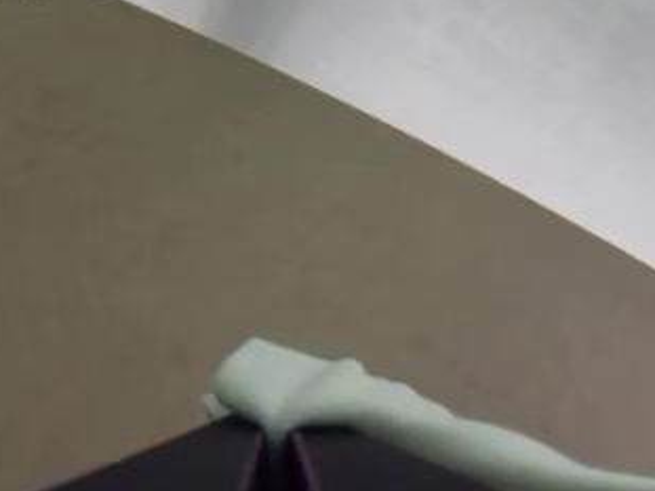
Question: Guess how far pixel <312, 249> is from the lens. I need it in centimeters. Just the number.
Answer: 34.3

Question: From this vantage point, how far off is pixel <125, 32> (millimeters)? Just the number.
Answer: 381

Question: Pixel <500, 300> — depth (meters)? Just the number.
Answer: 0.372

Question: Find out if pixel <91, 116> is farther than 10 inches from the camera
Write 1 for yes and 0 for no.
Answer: 1

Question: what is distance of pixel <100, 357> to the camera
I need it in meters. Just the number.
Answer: 0.269

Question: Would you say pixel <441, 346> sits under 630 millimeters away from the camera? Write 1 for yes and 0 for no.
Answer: 1

